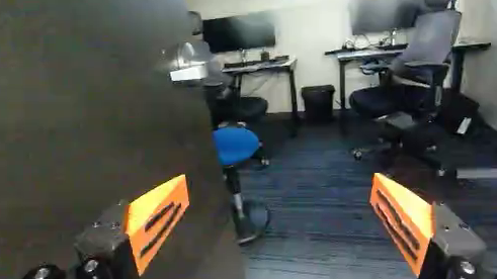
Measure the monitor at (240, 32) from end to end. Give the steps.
Actual span ≈ 80.5 cm
Edges: (203, 37), (275, 28)
Apparent span = √((275 - 203)² + (37 - 28)²) = 73 px
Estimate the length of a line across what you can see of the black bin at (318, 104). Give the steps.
Actual span ≈ 30.5 cm
Edges: (305, 104), (332, 104)
Apparent span = 332 - 305 = 27 px
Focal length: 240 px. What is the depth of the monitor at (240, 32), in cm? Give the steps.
Distance = focal length × actual span / apparent span = 240 × 80.5 / 73 = 264.7 cm
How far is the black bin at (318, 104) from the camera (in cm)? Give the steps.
Distance = focal length × actual span / apparent span = 240 × 30.5 / 27 = 271.1 cm
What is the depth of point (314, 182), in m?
1.719
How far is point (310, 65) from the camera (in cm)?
279.6
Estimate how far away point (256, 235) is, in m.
1.248
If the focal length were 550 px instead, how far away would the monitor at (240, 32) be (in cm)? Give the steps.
Distance = focal length × actual span / apparent span = 550 × 80.5 / 73 = 606.5 cm
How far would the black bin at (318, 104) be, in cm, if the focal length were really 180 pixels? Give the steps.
Distance = focal length × actual span / apparent span = 180 × 30.5 / 27 = 203.3 cm
